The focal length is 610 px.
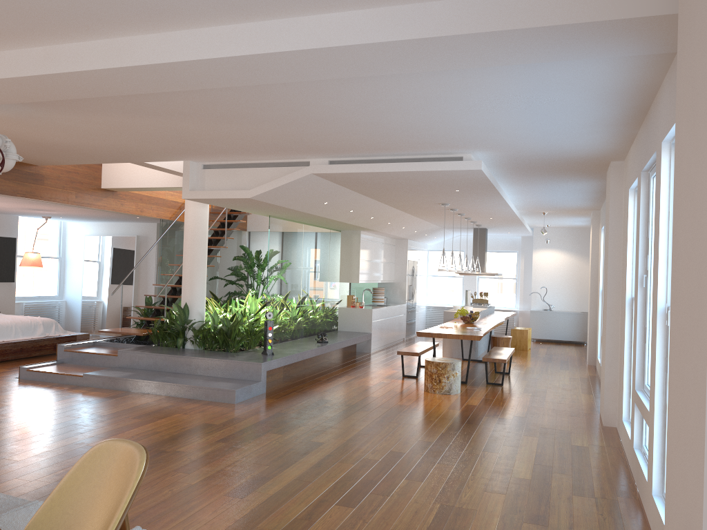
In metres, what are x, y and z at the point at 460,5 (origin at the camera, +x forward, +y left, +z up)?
(2.90, -0.51, 1.23)

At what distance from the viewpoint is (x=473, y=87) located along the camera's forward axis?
3979 mm

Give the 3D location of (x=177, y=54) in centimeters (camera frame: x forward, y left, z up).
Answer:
(342, 98, 117)

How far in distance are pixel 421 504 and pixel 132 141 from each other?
14.4ft

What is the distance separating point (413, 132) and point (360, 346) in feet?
22.0

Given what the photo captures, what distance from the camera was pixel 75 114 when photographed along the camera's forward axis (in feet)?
16.5

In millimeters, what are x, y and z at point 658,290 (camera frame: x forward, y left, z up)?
(3694, -1839, -152)

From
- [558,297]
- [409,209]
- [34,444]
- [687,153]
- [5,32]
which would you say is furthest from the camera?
[558,297]

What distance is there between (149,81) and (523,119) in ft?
9.01

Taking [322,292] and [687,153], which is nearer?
[687,153]

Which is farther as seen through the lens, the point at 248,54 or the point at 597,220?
the point at 597,220

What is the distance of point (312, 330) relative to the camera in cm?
1043

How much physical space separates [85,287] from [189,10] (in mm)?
10907

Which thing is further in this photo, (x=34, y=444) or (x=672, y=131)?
(x=34, y=444)

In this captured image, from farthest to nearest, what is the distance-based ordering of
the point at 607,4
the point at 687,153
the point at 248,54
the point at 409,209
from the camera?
the point at 409,209
the point at 248,54
the point at 607,4
the point at 687,153

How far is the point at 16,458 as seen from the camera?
4.59m

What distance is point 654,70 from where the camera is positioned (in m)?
3.54

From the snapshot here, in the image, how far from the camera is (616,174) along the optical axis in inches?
246

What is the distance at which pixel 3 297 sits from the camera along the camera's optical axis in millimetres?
11508

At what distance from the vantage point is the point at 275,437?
542cm

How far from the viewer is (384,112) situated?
15.3 ft

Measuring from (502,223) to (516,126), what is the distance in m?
7.19

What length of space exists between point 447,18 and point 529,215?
31.3 feet
